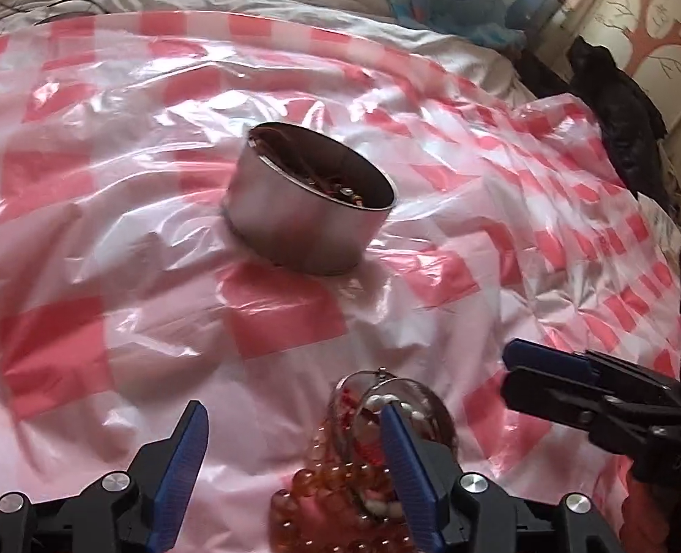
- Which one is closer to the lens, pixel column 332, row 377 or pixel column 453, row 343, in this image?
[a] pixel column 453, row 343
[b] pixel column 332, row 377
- [b] pixel column 332, row 377
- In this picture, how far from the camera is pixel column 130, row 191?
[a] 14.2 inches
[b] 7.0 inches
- [b] 7.0 inches
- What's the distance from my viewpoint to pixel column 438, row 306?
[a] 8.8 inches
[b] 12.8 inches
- [a] 8.8 inches
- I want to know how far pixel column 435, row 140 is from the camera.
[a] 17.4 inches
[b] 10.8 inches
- [a] 17.4 inches
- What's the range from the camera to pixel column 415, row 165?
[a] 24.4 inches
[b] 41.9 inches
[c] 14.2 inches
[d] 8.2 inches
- [c] 14.2 inches
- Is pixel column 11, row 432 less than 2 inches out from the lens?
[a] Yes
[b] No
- [b] No
